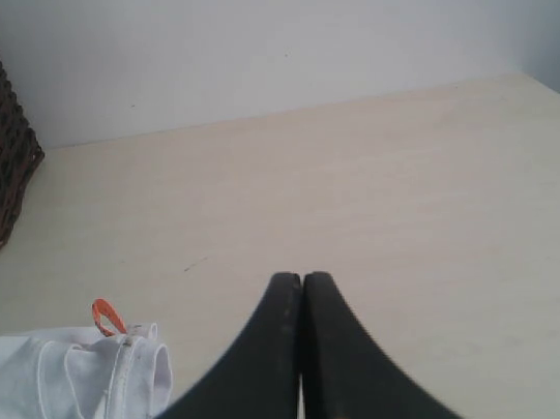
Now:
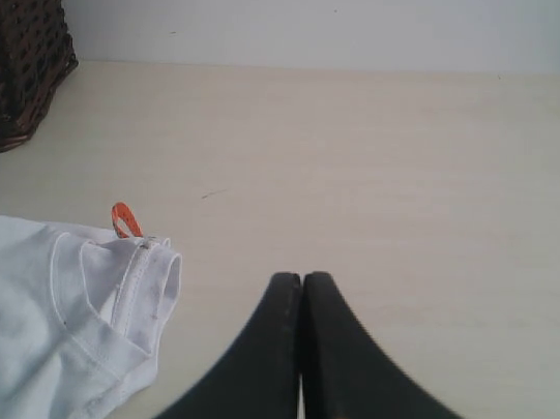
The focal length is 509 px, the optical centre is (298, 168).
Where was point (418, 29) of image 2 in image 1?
[370, 57]
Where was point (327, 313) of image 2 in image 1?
on the gripper
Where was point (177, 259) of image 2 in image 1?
[162, 349]
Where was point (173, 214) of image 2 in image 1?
[157, 296]
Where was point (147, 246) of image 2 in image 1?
[129, 343]
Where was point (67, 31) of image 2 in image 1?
[28, 125]
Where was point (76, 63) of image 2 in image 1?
[42, 155]
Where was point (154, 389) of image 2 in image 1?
out of view
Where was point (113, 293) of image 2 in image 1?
[102, 400]
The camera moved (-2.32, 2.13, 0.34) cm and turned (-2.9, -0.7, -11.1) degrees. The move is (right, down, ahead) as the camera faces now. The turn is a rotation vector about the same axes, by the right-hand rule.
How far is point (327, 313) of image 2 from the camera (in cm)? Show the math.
In image 1: it moves with the camera, so can't triangulate
Depth by eye ~ 9.5 cm
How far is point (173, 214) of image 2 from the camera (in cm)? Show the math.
In image 1: (157, 296)
Lens distortion: small
With the camera's turn undone = (157, 296) rotated by (2.9, 0.7, 11.1) degrees = (146, 240)
Shift in x = 146 - 173 = -27 px
Pixels from centre = 146 - 298 = -152 px
Depth = (focal length * move right - pixels from centre * move ahead) / shift = (509 * (-2.32) - (-152) * 0.34) / (-27) = (-1180.88 - (-51.68)) / (-27) = -1129.2 / (-27) = 41.8 cm
